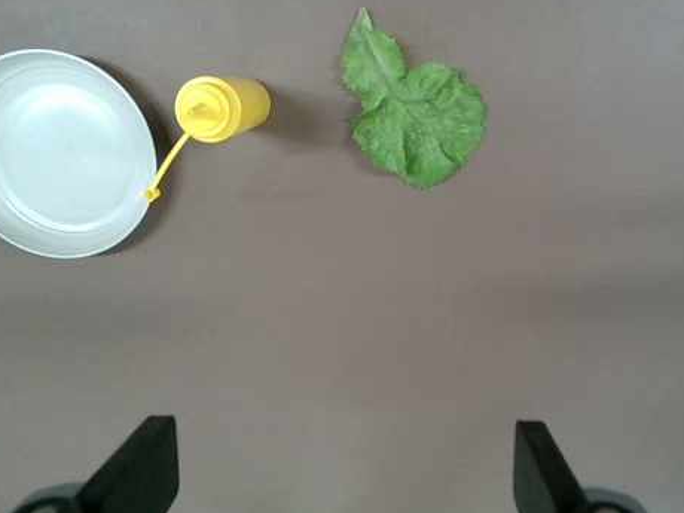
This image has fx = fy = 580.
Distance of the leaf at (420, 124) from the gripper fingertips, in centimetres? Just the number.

41.0

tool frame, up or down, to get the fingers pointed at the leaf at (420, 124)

up

